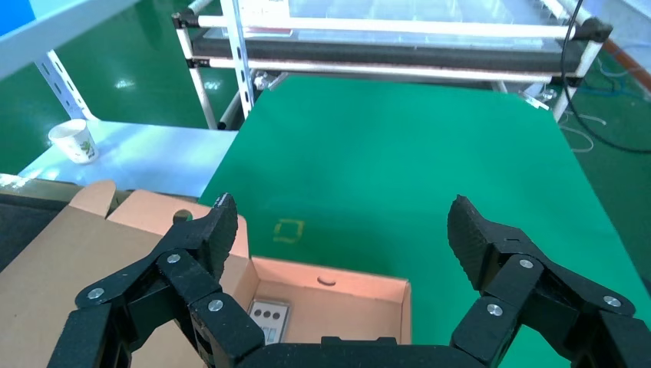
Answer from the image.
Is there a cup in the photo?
Yes, there is a white cup on the left side.
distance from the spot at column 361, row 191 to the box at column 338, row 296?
170 mm
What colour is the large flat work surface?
Green
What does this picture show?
A black two-fingered gripper is held above a work surface with an open cardboard box, with a paper cup on a shelf and a metal-framed structure in the background.
